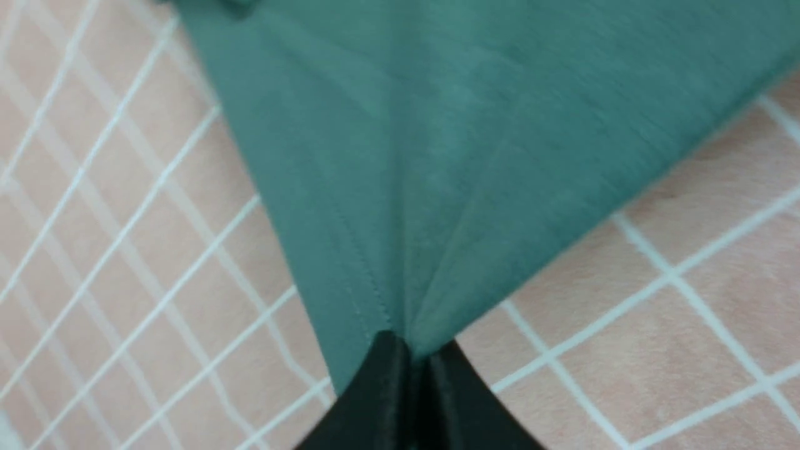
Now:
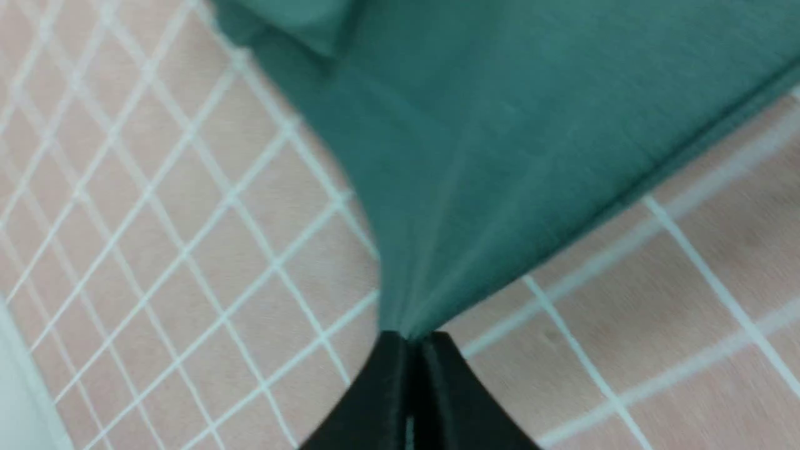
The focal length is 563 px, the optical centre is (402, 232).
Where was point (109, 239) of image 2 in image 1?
[41, 228]
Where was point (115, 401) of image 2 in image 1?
[61, 393]
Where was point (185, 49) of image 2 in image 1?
[106, 26]
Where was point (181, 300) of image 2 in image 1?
[120, 287]
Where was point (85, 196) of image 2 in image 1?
[13, 183]
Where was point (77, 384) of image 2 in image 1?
[20, 379]
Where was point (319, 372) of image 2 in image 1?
[263, 350]
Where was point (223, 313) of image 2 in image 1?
[163, 297]
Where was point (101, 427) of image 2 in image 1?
[49, 421]
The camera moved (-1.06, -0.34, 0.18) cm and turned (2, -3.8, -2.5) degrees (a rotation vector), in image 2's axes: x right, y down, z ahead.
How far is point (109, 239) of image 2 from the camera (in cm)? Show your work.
In image 1: (41, 228)
Lens distortion: small
With the camera's turn undone = (41, 228) rotated by (-2, 3.8, 2.5) degrees = (92, 233)
Parallax in x = 92 − 109 = -17 px
Pixels from centre = 92 − 402 = -310 px
Depth = (focal length × move right − pixels from centre × move ahead) / parallax = (563 × (-1.06) − (-310) × 0.18) / (-17) = (-596.78 − (-55.8)) / (-17) = -540.98 / (-17) = 31.8 cm
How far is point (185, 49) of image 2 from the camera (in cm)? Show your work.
In image 1: (106, 26)
Lens distortion: small
With the camera's turn undone = (106, 26) rotated by (-2, 3.8, 2.5) degrees = (164, 43)
Parallax in x = 164 − 185 = -21 px
Pixels from centre = 164 − 402 = -238 px
Depth = (focal length × move right − pixels from centre × move ahead) / parallax = (563 × (-1.06) − (-238) × 0.18) / (-21) = (-596.78 − (-42.84)) / (-21) = -553.94 / (-21) = 26.4 cm
